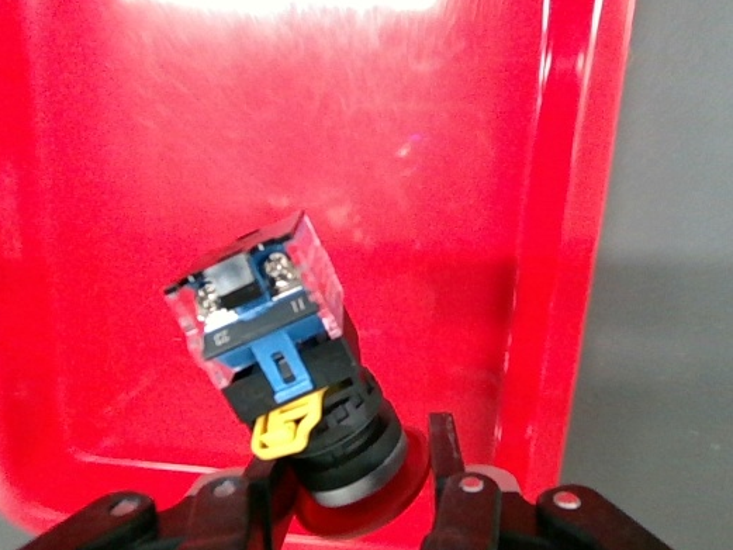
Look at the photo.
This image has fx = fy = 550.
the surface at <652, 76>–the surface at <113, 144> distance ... 23.4 cm
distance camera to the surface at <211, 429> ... 28.0 cm
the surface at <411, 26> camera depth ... 22.1 cm
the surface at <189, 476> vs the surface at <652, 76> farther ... the surface at <189, 476>
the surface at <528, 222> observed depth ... 23.5 cm
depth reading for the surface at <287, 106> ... 23.4 cm
